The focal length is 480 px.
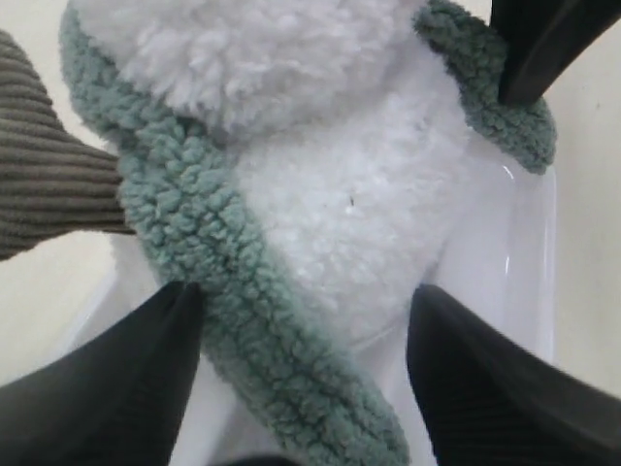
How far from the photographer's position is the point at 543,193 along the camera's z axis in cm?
28.0

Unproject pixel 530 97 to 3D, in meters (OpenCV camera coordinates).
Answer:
(0.092, -0.047, 0.199)

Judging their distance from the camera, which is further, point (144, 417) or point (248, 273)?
point (248, 273)

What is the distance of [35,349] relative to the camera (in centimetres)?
22.7

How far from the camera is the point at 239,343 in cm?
11.6

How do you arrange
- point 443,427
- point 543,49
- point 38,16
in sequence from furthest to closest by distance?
1. point 38,16
2. point 543,49
3. point 443,427

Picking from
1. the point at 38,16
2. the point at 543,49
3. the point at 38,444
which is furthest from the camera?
the point at 38,16

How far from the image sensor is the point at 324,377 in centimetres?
11.4

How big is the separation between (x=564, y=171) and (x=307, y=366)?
0.247 meters

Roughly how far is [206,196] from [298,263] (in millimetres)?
28

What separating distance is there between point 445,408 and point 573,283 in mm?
187

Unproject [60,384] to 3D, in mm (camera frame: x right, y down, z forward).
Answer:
(-35, 25, 69)

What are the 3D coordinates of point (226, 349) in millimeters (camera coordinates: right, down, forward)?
(-20, 34, 117)

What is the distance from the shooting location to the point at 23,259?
0.257 m

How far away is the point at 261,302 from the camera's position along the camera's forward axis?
112mm

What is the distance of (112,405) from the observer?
6.9 centimetres

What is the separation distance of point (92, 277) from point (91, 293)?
0.010 meters

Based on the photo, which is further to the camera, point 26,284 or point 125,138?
point 26,284

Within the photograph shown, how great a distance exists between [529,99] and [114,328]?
0.182m

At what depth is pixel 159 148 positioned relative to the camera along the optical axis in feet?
0.352

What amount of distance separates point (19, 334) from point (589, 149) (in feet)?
1.117

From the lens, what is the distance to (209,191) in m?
0.109

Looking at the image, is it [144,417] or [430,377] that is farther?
[430,377]
